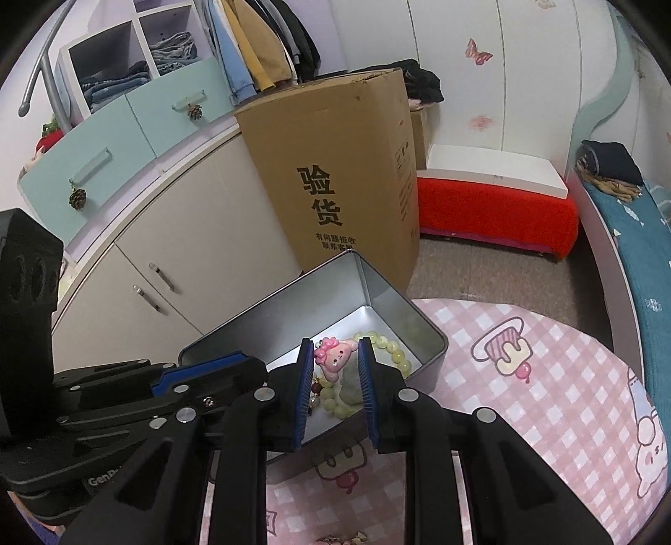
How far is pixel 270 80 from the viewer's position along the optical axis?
66.4 cm

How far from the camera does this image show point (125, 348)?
47.5 cm

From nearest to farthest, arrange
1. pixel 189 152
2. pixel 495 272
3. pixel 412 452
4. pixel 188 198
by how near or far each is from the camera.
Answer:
pixel 412 452 → pixel 188 198 → pixel 189 152 → pixel 495 272

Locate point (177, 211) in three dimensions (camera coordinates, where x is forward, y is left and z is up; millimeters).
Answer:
(571, 420, 182)

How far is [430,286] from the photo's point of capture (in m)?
1.061

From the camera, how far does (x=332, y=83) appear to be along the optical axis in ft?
1.593

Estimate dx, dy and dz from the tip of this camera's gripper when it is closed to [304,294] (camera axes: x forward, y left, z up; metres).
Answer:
(0.045, 0.023, 0.028)

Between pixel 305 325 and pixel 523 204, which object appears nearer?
pixel 305 325

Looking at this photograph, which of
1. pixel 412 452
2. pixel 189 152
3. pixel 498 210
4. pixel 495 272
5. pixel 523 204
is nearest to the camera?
pixel 412 452

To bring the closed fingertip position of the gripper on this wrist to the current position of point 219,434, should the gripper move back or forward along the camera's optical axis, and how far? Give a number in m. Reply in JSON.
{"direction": "back", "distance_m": 0.066}

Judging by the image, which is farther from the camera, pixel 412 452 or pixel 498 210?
pixel 498 210

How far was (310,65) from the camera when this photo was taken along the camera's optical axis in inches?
33.04

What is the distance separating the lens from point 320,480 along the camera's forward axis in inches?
5.35

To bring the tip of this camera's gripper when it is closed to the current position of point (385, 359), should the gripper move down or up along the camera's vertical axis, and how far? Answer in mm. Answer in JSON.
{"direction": "down", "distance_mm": 21}

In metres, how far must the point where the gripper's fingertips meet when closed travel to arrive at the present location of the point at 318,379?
0.066

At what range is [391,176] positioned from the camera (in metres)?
0.637

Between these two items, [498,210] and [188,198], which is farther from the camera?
[498,210]

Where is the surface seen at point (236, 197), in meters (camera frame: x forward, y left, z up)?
(0.746, 0.317, 0.264)

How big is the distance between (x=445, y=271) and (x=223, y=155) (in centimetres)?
98.1

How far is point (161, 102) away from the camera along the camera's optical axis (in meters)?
0.483

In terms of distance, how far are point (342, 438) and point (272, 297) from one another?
0.095m

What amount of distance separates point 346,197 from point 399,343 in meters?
0.614

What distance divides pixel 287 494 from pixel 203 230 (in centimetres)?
69.8

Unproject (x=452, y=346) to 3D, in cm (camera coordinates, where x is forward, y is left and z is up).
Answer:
(17.6, -8.6, -4.9)

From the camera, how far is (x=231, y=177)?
70.7 centimetres

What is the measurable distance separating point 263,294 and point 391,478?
0.889 m

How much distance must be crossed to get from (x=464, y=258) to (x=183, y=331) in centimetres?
115.3
